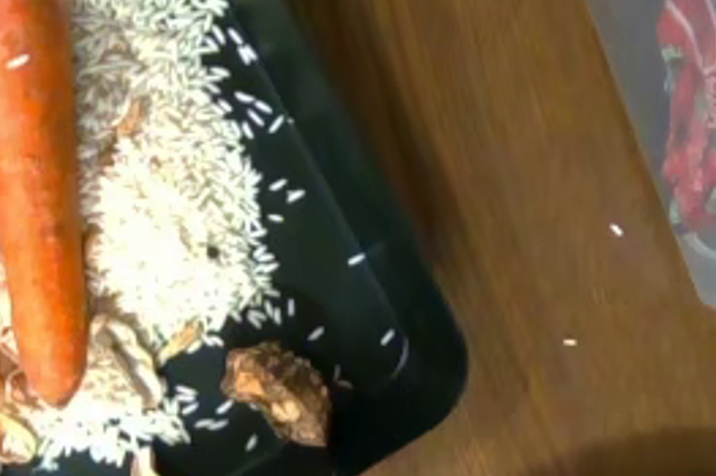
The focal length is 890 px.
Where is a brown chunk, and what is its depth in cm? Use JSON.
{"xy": [276, 384], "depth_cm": 30.6}
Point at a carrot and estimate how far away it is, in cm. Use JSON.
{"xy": [9, 14], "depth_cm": 24.9}
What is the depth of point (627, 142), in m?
0.356
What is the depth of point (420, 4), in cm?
31.9
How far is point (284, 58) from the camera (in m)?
0.294
